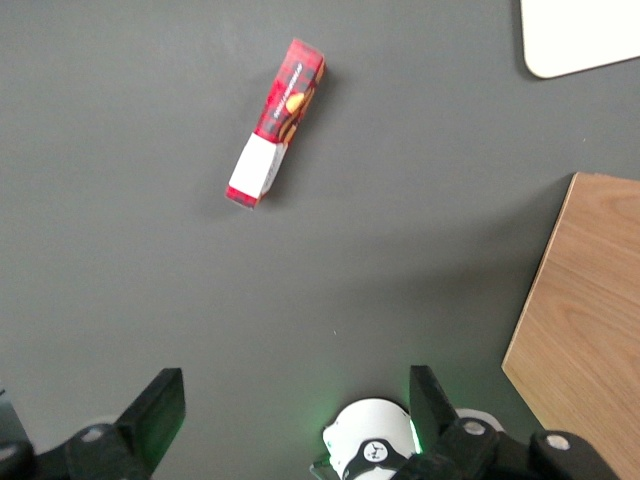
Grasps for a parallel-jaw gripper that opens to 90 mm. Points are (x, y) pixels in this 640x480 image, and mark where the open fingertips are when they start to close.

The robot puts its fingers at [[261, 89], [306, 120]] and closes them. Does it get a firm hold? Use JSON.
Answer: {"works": true}

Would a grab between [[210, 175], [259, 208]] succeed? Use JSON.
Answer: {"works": false, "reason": "off_balance"}

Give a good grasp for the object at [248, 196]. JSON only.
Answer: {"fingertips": [[253, 118], [293, 138]]}

